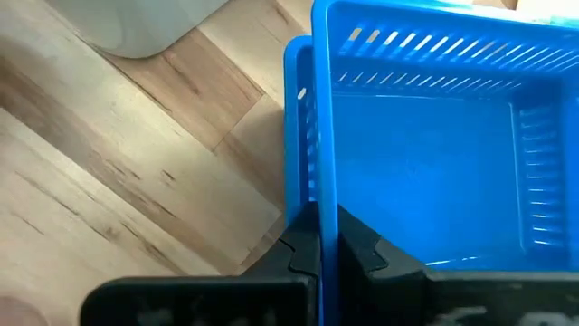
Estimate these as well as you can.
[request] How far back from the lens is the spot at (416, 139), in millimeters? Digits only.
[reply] 174
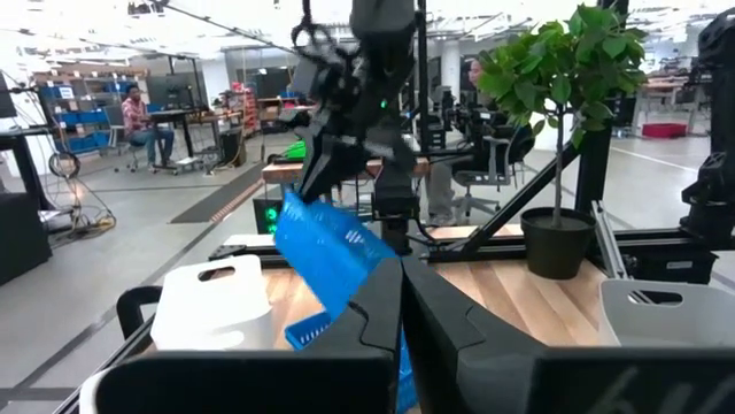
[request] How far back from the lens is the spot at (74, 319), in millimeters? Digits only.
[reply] 2087
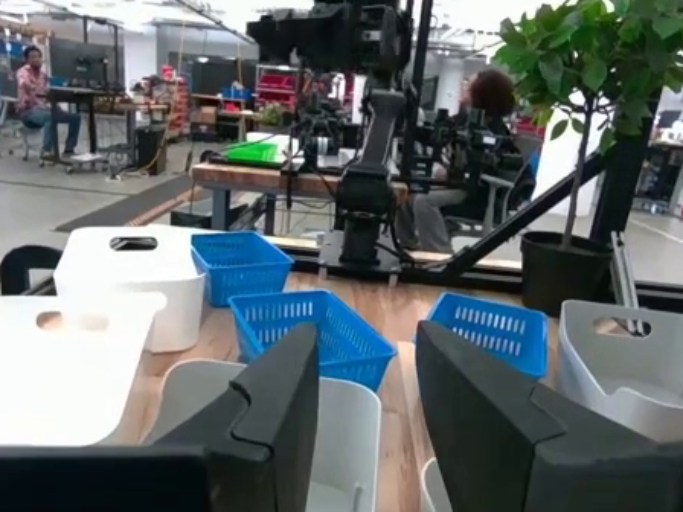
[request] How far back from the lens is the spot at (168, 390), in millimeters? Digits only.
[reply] 362
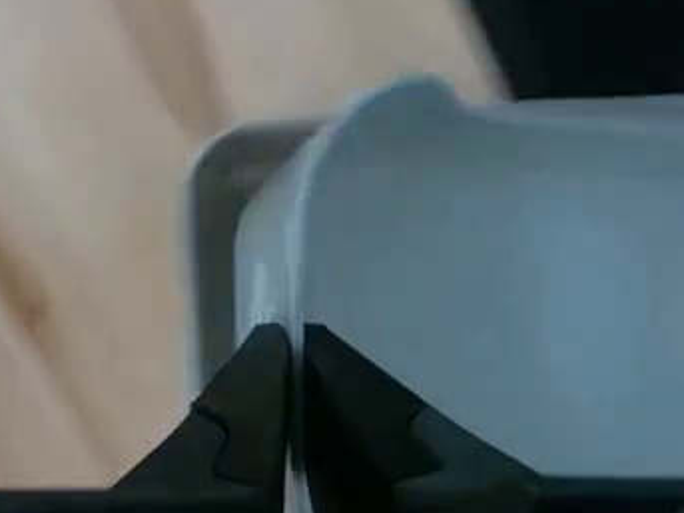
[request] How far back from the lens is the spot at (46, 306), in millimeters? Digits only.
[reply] 253
